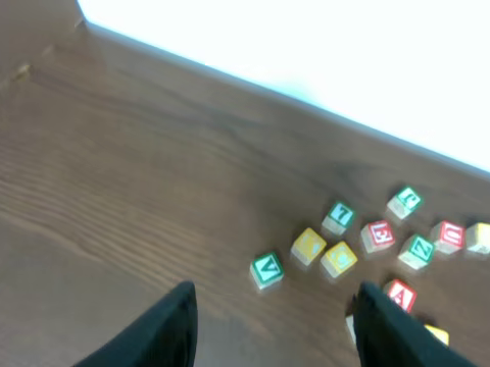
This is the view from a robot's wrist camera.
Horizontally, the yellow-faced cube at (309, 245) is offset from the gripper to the right.
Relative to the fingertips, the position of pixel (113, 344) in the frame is lower.
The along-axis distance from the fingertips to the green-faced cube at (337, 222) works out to 285 mm.
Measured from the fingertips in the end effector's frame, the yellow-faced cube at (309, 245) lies 45 mm to the right, 172 mm down and 258 mm forward.
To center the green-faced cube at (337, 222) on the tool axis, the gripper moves 81 mm to the right and 157 mm down.
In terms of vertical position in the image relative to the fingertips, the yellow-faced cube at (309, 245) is further up.
